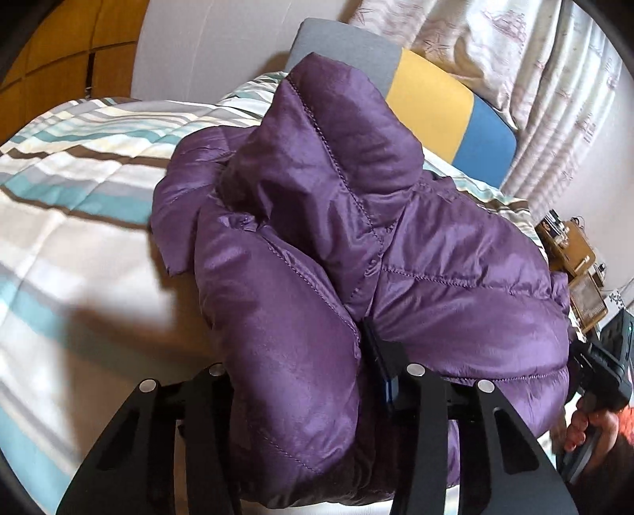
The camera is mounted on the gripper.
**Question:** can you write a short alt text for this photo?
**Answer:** two black grippers hold up a puffy garment over a bed with striped bedding.

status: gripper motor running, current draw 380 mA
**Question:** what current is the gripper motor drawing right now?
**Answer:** 380 mA

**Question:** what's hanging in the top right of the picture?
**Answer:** a light patterned curtain

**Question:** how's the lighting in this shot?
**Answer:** bright, with some soft shadows

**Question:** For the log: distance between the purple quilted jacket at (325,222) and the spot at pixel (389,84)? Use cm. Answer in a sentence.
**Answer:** The distance from the purple quilted jacket at (325,222) to the spot at pixel (389,84) is 90.3 cm.

